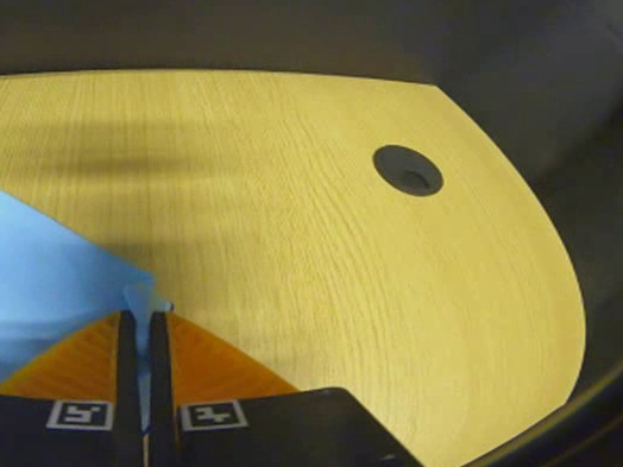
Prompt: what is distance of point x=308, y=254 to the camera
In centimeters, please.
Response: 21.5 centimeters.

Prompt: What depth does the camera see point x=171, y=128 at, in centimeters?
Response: 22.7 centimeters.

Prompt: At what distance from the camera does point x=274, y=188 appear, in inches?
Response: 9.1 inches.

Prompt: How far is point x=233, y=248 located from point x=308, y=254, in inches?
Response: 1.7 inches.

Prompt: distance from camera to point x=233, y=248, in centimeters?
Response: 19.9 centimeters.

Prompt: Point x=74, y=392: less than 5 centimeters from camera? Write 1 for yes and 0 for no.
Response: 0

